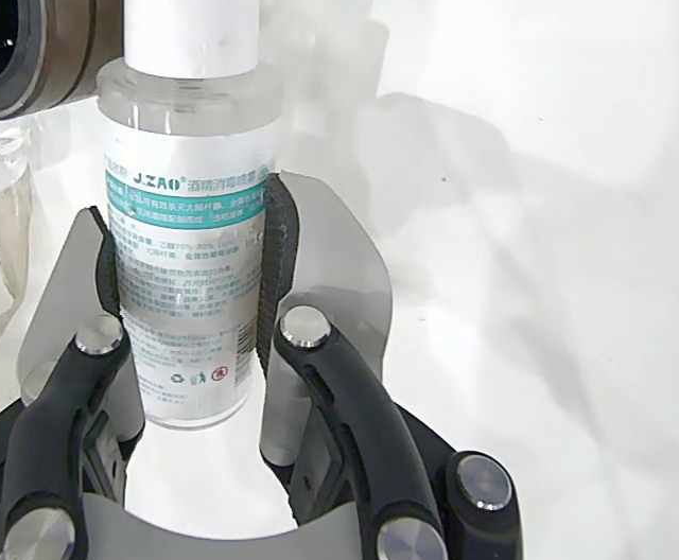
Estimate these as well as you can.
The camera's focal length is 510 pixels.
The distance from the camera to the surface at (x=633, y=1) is 112 millimeters.
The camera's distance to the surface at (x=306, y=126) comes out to 148 millimeters.
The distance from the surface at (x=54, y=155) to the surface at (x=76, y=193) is 18 millimeters.
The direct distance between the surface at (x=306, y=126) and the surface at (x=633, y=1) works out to 85 millimeters.
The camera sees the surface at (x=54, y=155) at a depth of 186 millimeters.
